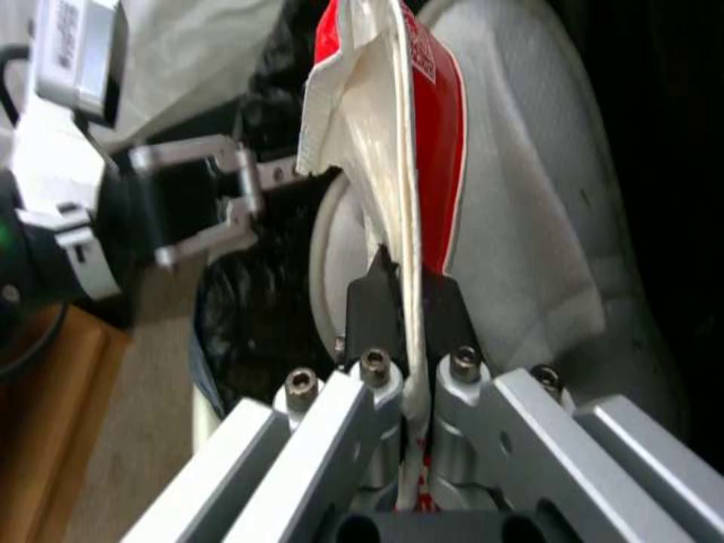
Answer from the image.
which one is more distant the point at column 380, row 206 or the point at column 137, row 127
the point at column 137, row 127
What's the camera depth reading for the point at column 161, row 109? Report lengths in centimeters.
35.5 centimeters
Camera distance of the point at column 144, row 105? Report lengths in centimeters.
34.9 centimeters
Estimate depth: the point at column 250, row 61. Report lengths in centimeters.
32.1 centimeters
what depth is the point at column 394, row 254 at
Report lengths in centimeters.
12.6 centimeters
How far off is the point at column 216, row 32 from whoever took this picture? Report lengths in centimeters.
29.5 centimeters
